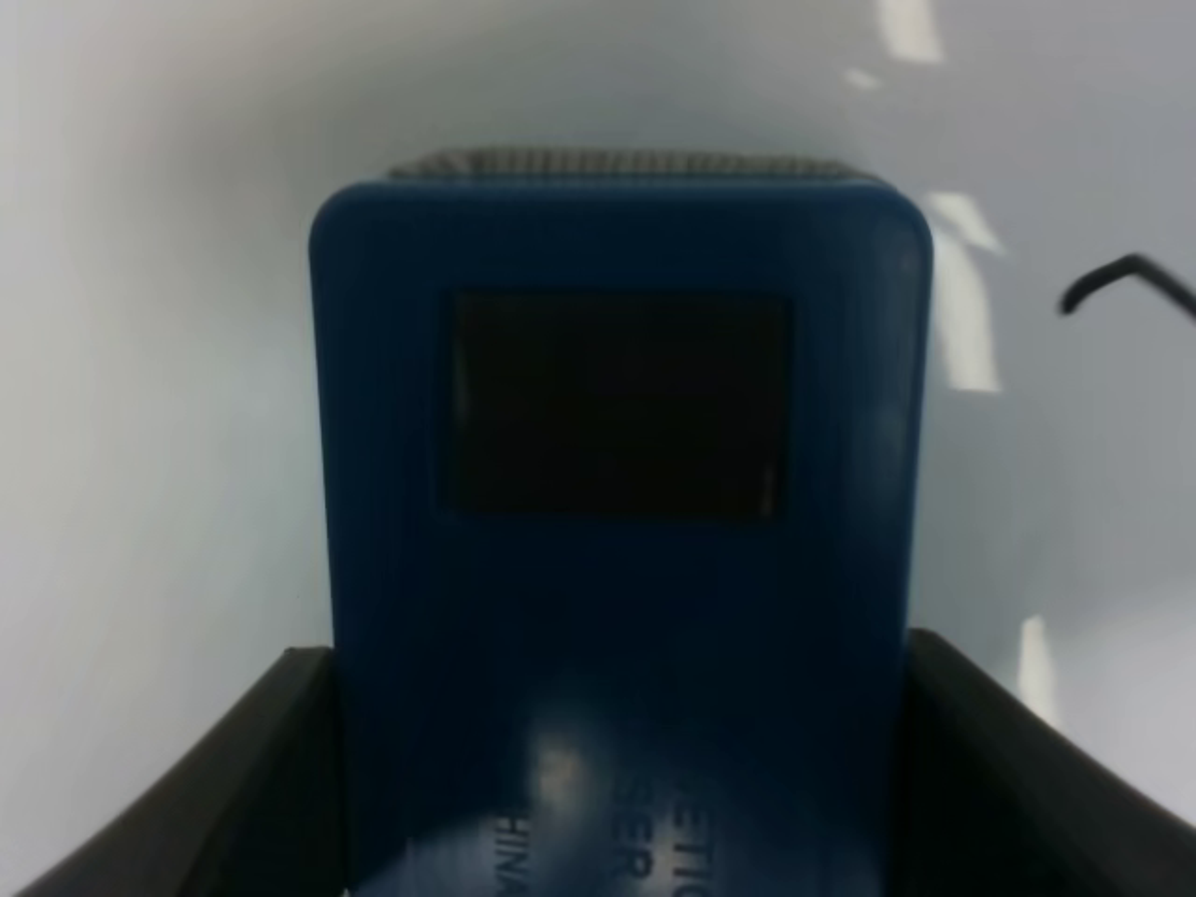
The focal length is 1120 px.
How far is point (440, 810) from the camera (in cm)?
10.4
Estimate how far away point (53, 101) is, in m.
0.13
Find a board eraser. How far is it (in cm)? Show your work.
Position in the image: (617, 468)
Opposite edges: (329, 523), (911, 523)
Size in the image = 911 - 329 = 582 px
Real size ≈ 5.0 cm
Depth = focal length · real size / size in the image = 1120 · 5.0 / 582 = 9.6 cm
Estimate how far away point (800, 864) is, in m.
0.10
